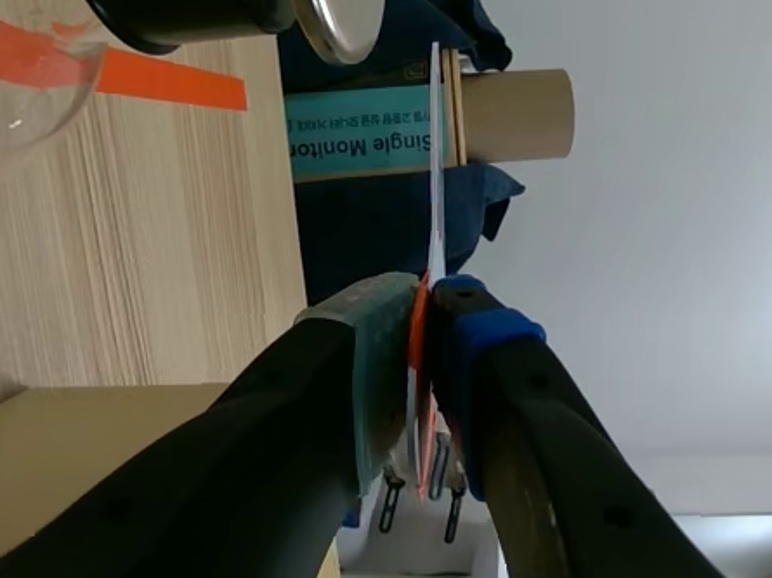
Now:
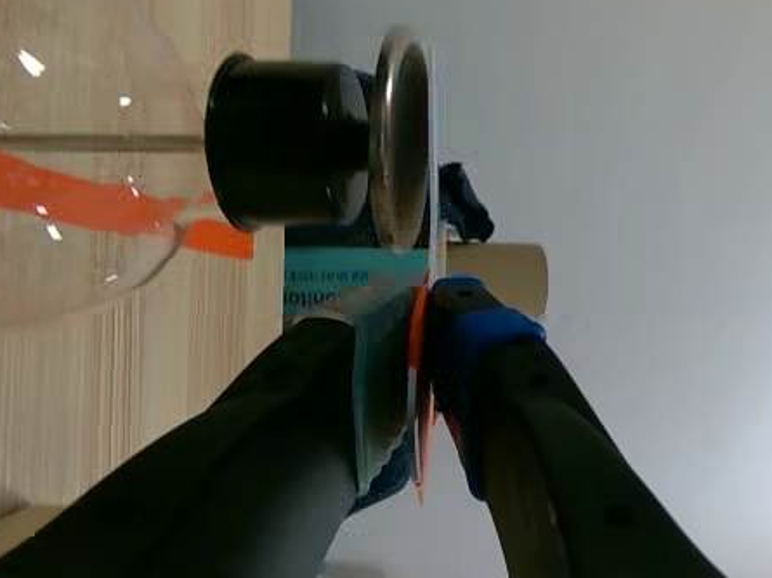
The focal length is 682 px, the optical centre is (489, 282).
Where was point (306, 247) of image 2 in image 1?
[307, 94]
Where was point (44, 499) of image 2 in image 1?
[43, 382]
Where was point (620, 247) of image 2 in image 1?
[653, 68]
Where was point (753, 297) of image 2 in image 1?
out of view
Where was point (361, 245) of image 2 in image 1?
[370, 86]
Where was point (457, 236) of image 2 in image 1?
[471, 67]
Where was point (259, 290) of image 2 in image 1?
[259, 143]
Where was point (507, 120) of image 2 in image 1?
out of view
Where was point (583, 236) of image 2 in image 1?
[613, 60]
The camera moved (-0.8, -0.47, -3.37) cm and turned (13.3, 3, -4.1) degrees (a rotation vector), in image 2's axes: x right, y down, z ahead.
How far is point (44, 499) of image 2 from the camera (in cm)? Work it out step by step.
Match in image 1: (43, 382)
Lens distortion: too large to triangulate
Estimated depth ≈ 25.3 cm
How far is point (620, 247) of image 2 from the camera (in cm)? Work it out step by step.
Match in image 1: (653, 68)
Lens distortion: small
Without the rotation = (653, 68) rotated by (-13.3, -3, 4.1) degrees = (618, 244)
Disparity in y = 244 - 247 = -3 px, too small to triangulate
Estimated depth ≈ 117.4 cm
